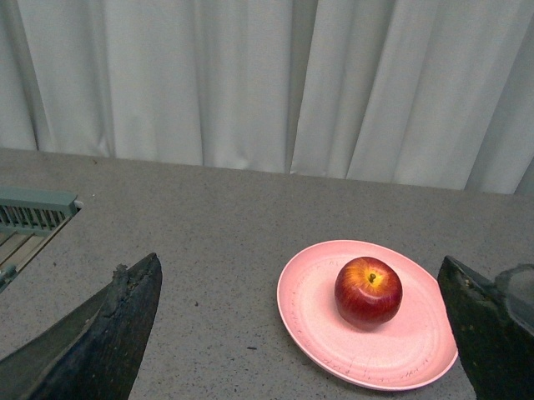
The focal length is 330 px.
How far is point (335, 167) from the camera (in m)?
0.748
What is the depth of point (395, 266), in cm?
49.7
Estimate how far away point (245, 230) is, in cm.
57.6
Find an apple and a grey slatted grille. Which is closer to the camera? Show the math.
Apple: pixel (368, 291), depth ≈ 38.2 cm
Grey slatted grille: pixel (29, 212), depth ≈ 63.1 cm
Comparison: 38.2 < 63.1
Closer: apple
